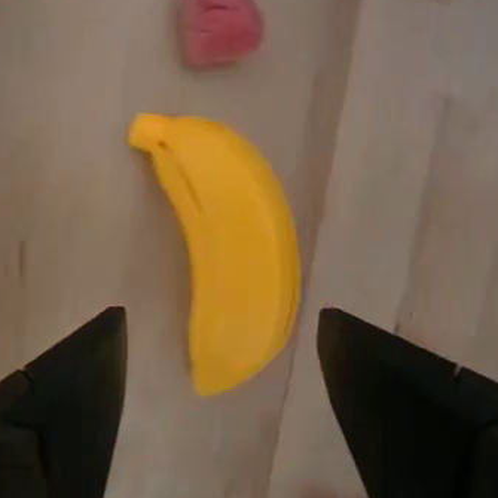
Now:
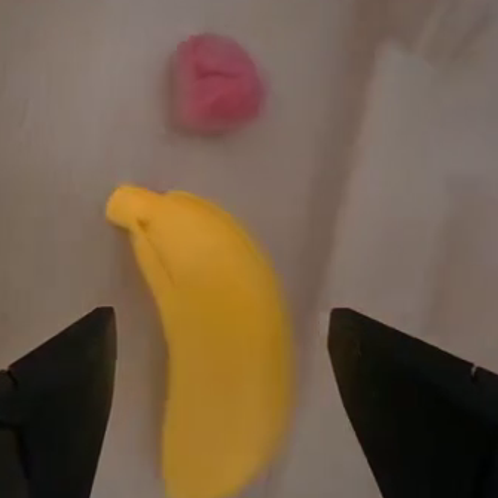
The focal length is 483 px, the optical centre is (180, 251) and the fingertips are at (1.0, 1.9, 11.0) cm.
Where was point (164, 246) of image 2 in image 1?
[181, 160]
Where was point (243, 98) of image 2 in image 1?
[243, 31]
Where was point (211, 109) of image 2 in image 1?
[215, 43]
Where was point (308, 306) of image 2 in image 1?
[312, 221]
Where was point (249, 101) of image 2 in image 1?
[249, 34]
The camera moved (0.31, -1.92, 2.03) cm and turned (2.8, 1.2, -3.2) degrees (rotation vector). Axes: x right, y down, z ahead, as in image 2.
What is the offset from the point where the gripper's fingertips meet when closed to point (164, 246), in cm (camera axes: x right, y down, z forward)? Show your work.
Same point in image 1: (181, 160)
Lens distortion: small
With the camera's turn undone = (181, 160) rotated by (-2.8, -1.2, 3.2) degrees = (175, 184)
Disparity in y = 184 - 246 = -62 px
Pixels from centre = 184 - 251 = -67 px
Depth = (focal length * move down - pixels from centre * move ahead) / disparity = (483 * (-1.92) - (-67) * 2.03) / (-62) = (-927.36 - (-136.01)) / (-62) = -791.35 / (-62) = 12.8 cm
Right of the camera = (x - centre x) * depth / focal length = (164 - 180) * 12.8 / 483 = -0.4 cm
Down from the camera = (y - centre y) * depth / focal length = (246 - 251) * 12.8 / 483 = -0.1 cm
Offset = (right, down, depth) - fingertips = (-0.4, -0.1, 12.8) - (1.0, 1.9, 11.0) = (-1.4, -2.0, 1.8) cm
Between the fingers? no
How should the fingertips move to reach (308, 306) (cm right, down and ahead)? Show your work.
Same point in image 1: (312, 221)
Lens distortion: small
With the camera's turn undone = (312, 221) rotated by (-2.8, -1.2, 3.2) degrees = (302, 252)
Disparity in y = 252 - 306 = -54 px
Pixels from centre = 252 - 251 = 1 px
Depth = (focal length * move down - pixels from centre * move ahead) / disparity = (483 * (-1.92) - 1 * 2.03) / (-54) = (-927.36 - 2.03) / (-54) = -929.39 / (-54) = 17.2 cm
Right of the camera = (x - centre x) * depth / focal length = (308 - 180) * 17.2 / 483 = 4.6 cm
Down from the camera = (y - centre y) * depth / focal length = (306 - 251) * 17.2 / 483 = 2.0 cm
Offset = (right, down, depth) - fingertips = (4.6, 2.0, 17.2) - (1.0, 1.9, 11.0) = (3.6, 0.1, 6.2) cm
Between the fingers? no
